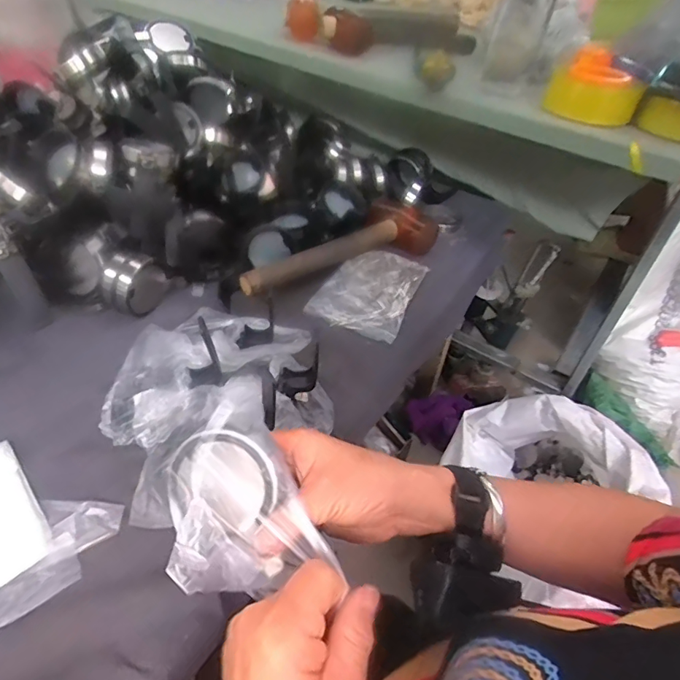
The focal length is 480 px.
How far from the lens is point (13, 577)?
13.31 inches

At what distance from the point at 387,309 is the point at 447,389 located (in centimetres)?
61.8

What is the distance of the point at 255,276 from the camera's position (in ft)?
1.754

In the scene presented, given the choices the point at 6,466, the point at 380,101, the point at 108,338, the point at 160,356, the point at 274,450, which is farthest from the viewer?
the point at 380,101

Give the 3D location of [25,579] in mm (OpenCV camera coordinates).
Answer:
(-223, 170, 337)

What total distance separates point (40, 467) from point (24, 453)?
0.026 meters

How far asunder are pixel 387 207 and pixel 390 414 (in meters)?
0.427

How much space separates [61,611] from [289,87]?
885 mm

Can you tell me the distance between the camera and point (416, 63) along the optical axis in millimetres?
731

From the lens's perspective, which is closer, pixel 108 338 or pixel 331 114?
pixel 108 338

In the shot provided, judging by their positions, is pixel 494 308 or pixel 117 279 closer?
pixel 117 279

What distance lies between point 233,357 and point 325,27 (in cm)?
55.5

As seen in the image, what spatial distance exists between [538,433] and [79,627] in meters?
0.657

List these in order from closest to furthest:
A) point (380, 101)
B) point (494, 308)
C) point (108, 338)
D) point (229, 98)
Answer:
point (108, 338) < point (229, 98) < point (380, 101) < point (494, 308)

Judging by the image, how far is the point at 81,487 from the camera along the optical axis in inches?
15.52

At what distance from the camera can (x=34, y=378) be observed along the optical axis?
47.8 cm

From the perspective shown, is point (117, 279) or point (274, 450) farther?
point (117, 279)

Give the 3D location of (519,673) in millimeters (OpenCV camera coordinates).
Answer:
(85, 158, 225)

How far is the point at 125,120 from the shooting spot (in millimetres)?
519

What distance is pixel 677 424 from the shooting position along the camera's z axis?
111.1cm

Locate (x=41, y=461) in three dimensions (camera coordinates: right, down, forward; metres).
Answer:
(-0.259, 0.105, 0.412)

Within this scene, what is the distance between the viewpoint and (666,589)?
0.263 metres

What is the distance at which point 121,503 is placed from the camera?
38.6 cm
